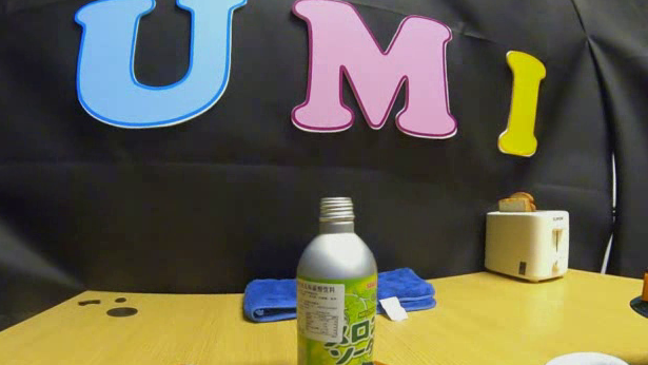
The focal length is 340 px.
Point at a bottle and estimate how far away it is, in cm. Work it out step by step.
Position in the image: (335, 269)
Endpoints: (297, 304), (376, 304)
Size in the image = 376 − 297 = 79 px
Actual size ≈ 5.9 cm
Depth = focal length × actual size / size in the image = 340 × 5.9 / 79 = 25.4 cm
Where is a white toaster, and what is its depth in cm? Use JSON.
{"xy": [527, 235], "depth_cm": 56.7}
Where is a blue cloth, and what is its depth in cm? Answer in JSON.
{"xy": [270, 293], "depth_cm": 54.8}
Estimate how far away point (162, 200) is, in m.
0.565
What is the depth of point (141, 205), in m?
0.560
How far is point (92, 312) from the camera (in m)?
0.496
